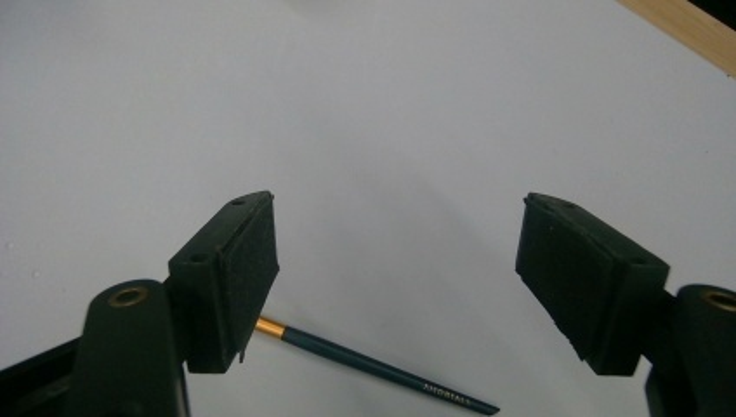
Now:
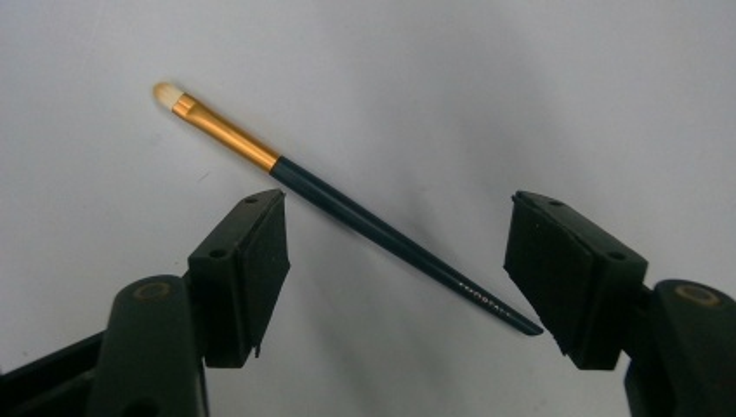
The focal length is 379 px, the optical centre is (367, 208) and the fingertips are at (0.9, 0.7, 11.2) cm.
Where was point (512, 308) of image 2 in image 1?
[473, 397]
